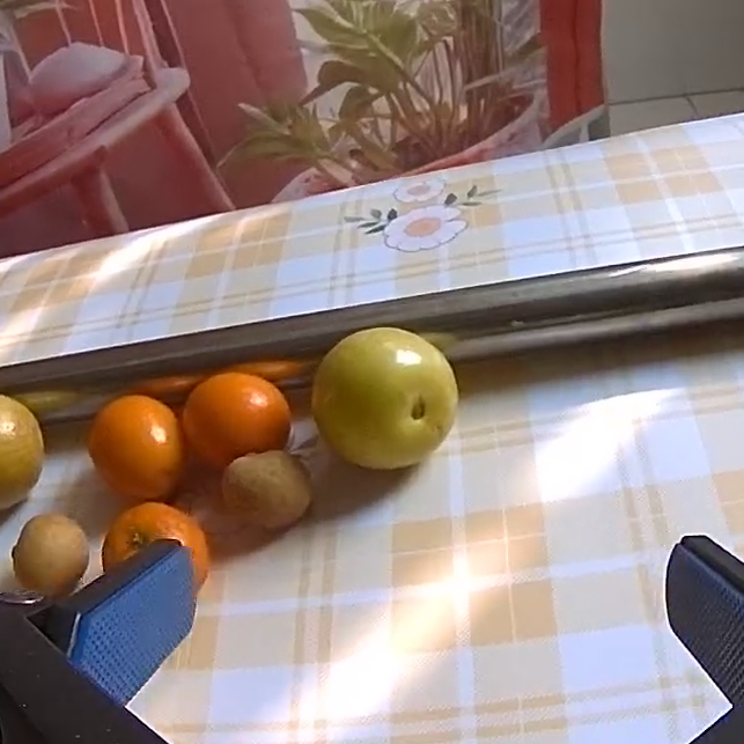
The smooth green fruit located at 385,397 is roughly 4.9 centimeters across.
